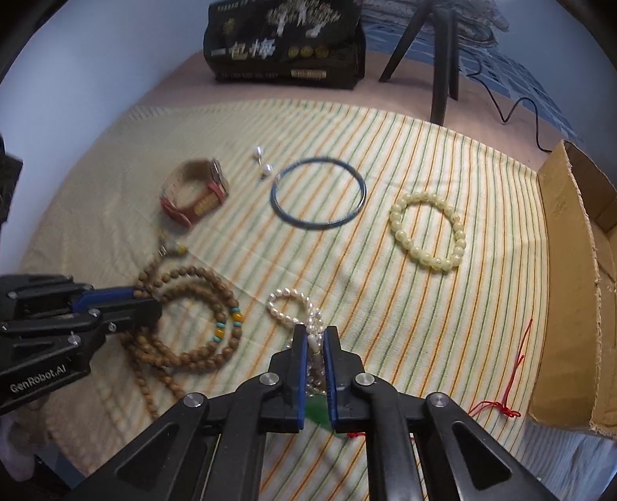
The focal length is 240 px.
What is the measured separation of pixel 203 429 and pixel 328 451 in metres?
0.08

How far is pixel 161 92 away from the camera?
340 millimetres

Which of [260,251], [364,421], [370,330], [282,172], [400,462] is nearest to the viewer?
[400,462]

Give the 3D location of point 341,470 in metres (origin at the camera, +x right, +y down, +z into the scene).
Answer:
(0.018, 0.119, 0.091)

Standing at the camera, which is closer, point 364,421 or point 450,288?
point 364,421

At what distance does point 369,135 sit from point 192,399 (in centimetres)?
23.0

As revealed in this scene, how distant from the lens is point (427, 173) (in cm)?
17.7

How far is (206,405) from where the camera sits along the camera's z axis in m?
0.06

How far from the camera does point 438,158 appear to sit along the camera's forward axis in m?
0.18

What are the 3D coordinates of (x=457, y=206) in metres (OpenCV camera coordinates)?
(0.115, -0.036, 0.161)

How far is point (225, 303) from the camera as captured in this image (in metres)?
0.14

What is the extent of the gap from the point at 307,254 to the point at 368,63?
37.6cm

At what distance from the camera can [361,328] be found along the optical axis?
12.8 cm

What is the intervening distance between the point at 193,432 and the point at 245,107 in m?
0.30

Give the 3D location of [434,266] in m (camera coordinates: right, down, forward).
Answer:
(0.079, 0.009, 0.138)

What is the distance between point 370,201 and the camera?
16.8cm

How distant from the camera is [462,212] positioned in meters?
0.16

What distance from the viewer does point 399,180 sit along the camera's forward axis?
17.5 cm

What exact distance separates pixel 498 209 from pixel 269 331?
0.20 m

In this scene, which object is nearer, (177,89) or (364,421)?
(364,421)

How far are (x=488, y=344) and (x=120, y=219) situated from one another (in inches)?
12.78

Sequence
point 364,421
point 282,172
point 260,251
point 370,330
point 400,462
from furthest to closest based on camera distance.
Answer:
point 282,172, point 260,251, point 370,330, point 364,421, point 400,462

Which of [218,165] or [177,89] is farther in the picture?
[177,89]
